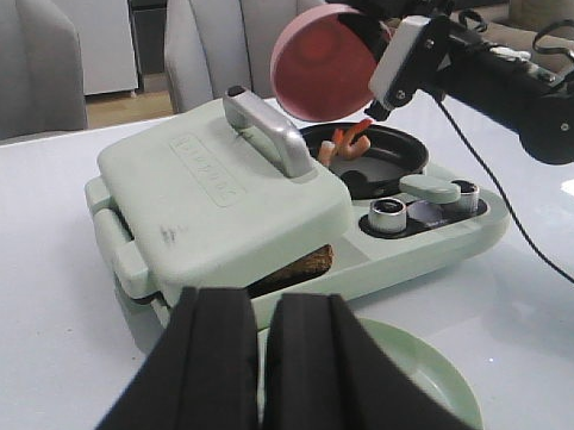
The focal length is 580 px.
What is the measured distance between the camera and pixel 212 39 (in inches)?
56.10

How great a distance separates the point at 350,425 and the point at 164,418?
0.025 meters

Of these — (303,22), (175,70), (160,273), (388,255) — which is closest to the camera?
(160,273)

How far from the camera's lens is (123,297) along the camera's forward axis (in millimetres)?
536

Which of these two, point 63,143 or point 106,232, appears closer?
point 106,232

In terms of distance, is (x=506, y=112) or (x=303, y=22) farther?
(x=303, y=22)

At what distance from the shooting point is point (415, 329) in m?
0.507

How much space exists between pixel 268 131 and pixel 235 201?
0.066 meters

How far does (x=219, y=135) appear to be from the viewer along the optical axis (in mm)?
561

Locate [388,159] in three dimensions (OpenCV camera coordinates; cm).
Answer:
(11.6, -6.4, 67.2)

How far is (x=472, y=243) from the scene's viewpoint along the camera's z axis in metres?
0.544

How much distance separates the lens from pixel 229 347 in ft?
0.310

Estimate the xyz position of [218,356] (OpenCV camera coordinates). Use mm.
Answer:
(-11, 22, 92)

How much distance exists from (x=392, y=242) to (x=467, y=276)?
105mm

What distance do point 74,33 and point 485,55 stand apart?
1.394 metres

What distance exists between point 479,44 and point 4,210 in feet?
1.822

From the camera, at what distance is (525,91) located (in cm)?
46.8

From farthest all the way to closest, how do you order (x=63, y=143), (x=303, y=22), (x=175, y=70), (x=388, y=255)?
1. (x=175, y=70)
2. (x=63, y=143)
3. (x=303, y=22)
4. (x=388, y=255)

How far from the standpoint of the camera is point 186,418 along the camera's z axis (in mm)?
78

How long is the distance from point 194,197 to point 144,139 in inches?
5.23

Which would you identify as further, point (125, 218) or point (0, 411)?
point (125, 218)

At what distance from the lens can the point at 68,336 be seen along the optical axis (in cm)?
50.0

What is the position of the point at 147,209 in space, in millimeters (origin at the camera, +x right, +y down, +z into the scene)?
(-118, -5, 490)
